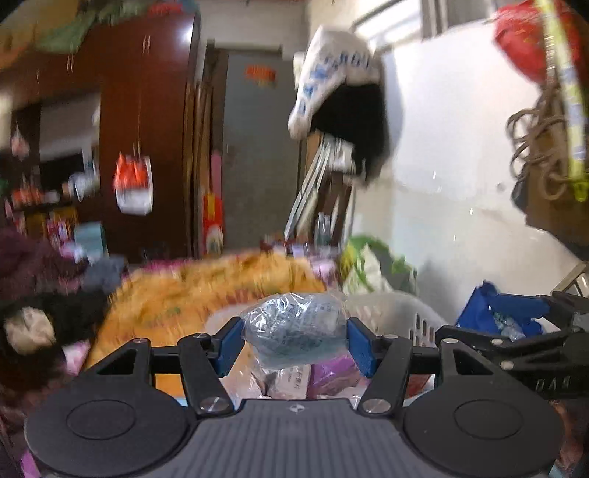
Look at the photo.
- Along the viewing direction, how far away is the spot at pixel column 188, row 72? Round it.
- roughly 6 feet
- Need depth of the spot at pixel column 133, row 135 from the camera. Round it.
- roughly 6 feet
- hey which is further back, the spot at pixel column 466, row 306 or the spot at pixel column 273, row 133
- the spot at pixel column 273, row 133
